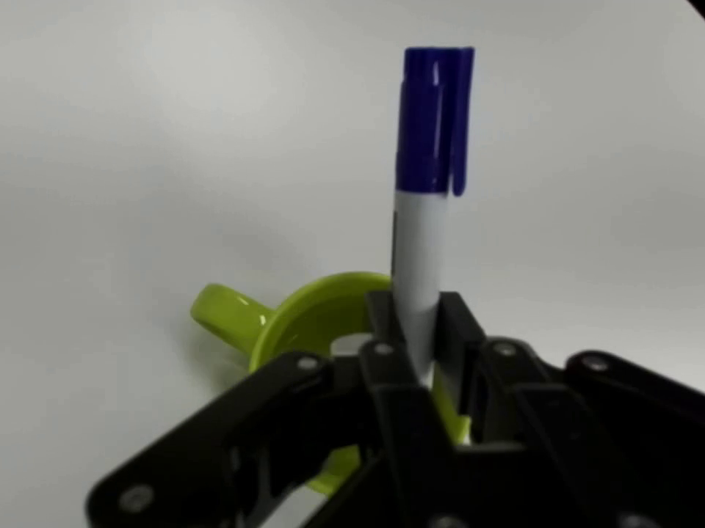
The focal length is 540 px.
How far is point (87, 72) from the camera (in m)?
0.331
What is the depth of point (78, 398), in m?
0.286
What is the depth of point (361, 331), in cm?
24.1
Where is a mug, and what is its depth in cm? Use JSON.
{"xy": [321, 314], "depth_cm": 22.5}
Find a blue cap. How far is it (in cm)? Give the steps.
Location: (438, 67)
Edge pixels: (429, 192), (438, 48)
Apparent span = sqrt((438 - 429)**2 + (192 - 48)**2) = 144 px
Actual span ~ 3.6 cm
Distance from the camera = focal length * actual span / apparent span = 540 * 3.6 / 144 = 13.5 cm
